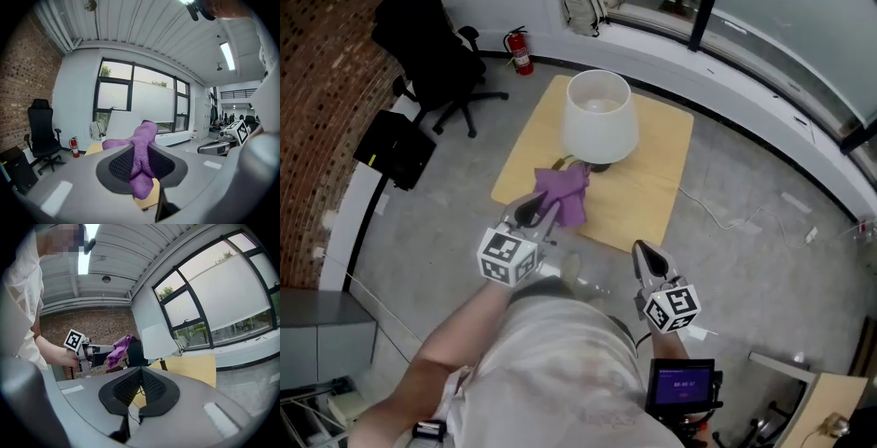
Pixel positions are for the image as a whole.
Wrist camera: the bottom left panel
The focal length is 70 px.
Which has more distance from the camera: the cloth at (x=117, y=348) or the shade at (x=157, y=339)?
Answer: Checking the shade at (x=157, y=339) against the cloth at (x=117, y=348), the farther from the camera turns out to be the shade.
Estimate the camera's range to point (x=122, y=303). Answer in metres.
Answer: Point (x=122, y=303) sits 2.299 m from the camera.
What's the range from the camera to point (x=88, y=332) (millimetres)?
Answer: Looking through the camera, point (x=88, y=332) is about 1647 mm away.
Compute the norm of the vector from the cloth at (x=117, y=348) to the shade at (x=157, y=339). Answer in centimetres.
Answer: A string stretched from the cloth at (x=117, y=348) to the shade at (x=157, y=339) would measure 19.7 cm.
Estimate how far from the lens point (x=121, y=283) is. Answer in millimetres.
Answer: Point (x=121, y=283) has a depth from the camera of 1776 mm.
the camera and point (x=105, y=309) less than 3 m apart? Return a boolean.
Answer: True
